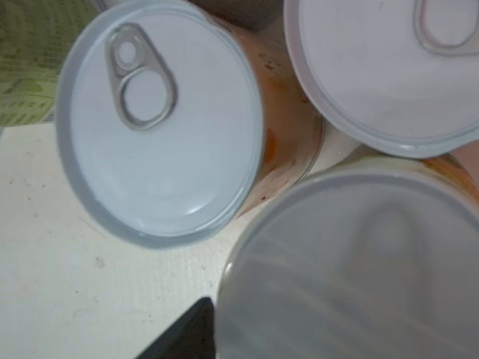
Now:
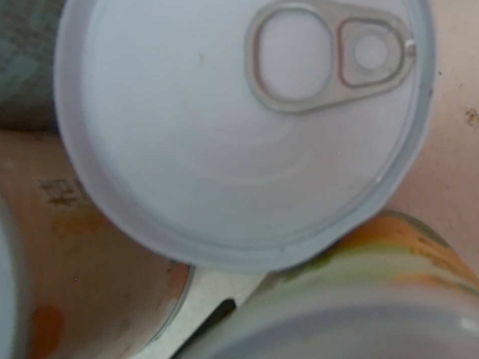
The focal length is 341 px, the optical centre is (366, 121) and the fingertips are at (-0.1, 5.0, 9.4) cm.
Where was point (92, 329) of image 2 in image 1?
[284, 156]
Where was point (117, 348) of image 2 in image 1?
[290, 173]
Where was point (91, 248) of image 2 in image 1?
[283, 101]
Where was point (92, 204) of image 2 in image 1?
[291, 78]
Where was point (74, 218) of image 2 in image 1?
[275, 80]
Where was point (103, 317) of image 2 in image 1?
[289, 149]
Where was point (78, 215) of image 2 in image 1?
[276, 79]
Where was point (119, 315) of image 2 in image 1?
[292, 154]
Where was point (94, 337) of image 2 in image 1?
[285, 161]
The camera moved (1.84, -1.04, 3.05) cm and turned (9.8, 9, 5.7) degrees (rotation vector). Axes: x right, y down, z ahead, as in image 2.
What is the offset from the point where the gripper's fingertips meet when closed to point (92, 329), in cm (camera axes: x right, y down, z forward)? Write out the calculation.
In image 1: (284, 156)
Lens distortion: small
Without the rotation = (284, 156) rotated by (-9.8, -9, -5.7) degrees = (228, 232)
Parallax in x = 228 - 92 = 136 px
Pixels from centre = 228 - 366 = -138 px
Depth = (focal length * move right - pixels from centre * move ahead) / parallax = (341 * 1.84 - (-138) * 3.05) / 136 = (627.44 - (-420.9)) / 136 = 1048.34 / 136 = 7.7 cm
Right of the camera ~ -6.2 cm
Down from the camera ~ 4.4 cm
From the fingertips = (right, down, depth) - fingertips = (-6.2, 4.4, 7.7) - (-0.1, 5.0, 9.4) = (-6.1, -0.6, -1.7) cm
Between the fingers? no
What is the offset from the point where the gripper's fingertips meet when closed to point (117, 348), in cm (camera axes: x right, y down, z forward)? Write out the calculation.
In image 1: (290, 173)
Lens distortion: small
Without the rotation = (290, 173) rotated by (-9.8, -9, -5.7) degrees = (236, 250)
Parallax in x = 236 - 117 = 119 px
Pixels from centre = 236 - 366 = -130 px
Depth = (focal length * move right - pixels from centre * move ahead) / parallax = (341 * 1.84 - (-130) * 3.05) / 119 = (627.44 - (-396.5)) / 119 = 1023.94 / 119 = 8.6 cm
Right of the camera ~ -6.3 cm
Down from the camera ~ 5.4 cm
From the fingertips = (right, down, depth) - fingertips = (-6.3, 5.4, 8.6) - (-0.1, 5.0, 9.4) = (-6.2, 0.4, -0.8) cm
Between the fingers? no
